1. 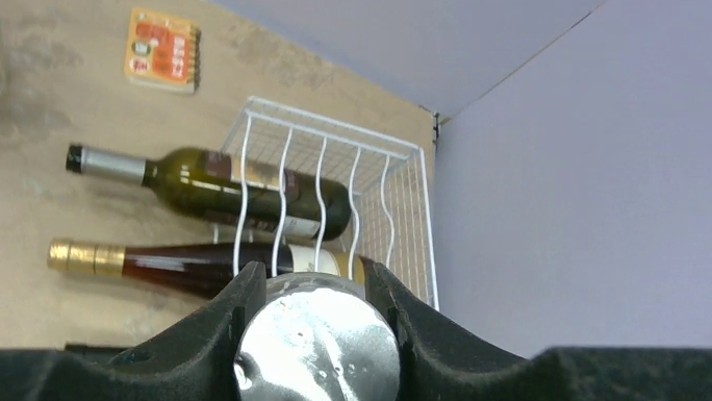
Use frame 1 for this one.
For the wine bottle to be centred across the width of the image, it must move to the right.
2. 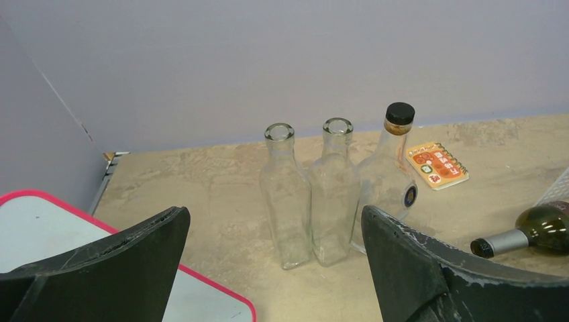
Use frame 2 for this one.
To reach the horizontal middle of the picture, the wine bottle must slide left.
